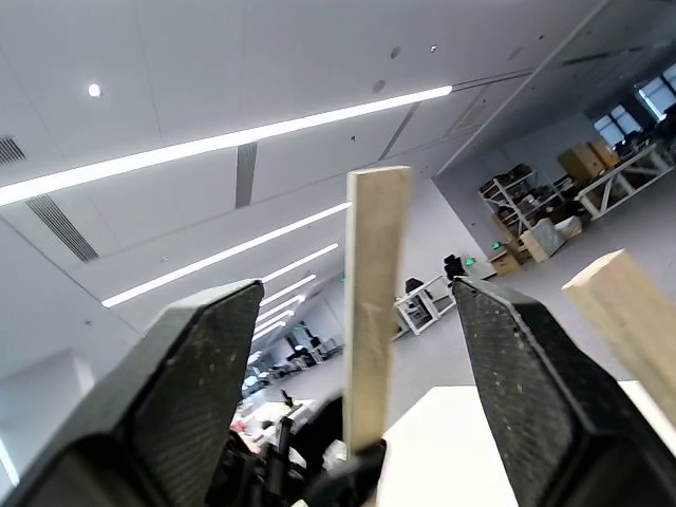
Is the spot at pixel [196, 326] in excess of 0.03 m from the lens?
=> yes
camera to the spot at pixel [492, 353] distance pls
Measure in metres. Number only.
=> 0.075
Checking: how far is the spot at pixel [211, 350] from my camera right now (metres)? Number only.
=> 0.072
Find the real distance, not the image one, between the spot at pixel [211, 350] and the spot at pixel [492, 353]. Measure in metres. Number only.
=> 0.065
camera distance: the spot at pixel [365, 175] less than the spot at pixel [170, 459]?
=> no
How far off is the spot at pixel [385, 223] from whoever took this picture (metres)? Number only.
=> 0.131
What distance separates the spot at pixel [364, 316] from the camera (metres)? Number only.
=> 0.138
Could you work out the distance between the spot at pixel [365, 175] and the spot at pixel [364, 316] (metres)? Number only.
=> 0.059
